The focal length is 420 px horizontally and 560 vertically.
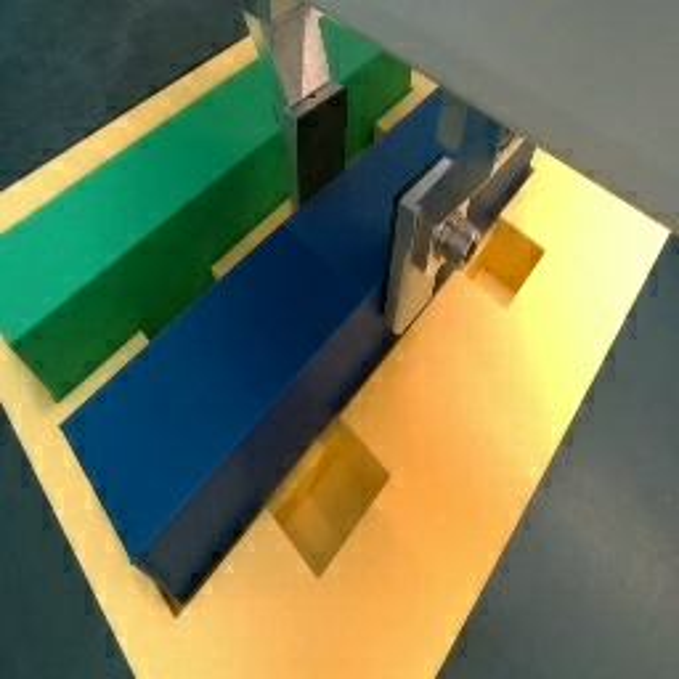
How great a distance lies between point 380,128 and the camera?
0.209m

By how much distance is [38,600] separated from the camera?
0.532 ft

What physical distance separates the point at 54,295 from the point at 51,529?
0.089 m

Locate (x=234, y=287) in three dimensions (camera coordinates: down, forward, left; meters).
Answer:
(-0.012, 0.122, 0.028)

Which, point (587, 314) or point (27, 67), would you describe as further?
point (27, 67)

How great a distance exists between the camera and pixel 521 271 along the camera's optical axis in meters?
0.187

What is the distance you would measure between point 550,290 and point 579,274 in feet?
0.050

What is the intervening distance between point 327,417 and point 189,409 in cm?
4.8

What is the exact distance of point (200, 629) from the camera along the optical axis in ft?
0.369

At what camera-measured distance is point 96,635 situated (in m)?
0.157

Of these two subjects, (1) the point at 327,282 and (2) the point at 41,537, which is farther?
(2) the point at 41,537

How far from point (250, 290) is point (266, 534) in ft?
0.180

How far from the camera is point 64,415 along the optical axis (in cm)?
14.0

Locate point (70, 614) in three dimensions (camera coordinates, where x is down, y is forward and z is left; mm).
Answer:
(79, 160, 102)

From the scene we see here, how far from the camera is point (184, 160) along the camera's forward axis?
156mm

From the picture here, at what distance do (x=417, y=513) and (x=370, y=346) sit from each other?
4.2 cm

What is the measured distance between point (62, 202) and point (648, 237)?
0.766ft

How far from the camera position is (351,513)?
0.497 feet

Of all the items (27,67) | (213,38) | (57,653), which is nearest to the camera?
(57,653)

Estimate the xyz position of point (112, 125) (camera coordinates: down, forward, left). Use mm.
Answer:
(-82, 209, 111)

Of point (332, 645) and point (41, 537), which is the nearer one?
point (332, 645)

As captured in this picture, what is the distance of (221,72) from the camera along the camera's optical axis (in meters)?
0.229

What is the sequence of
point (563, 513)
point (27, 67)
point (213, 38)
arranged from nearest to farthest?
point (563, 513) → point (27, 67) → point (213, 38)
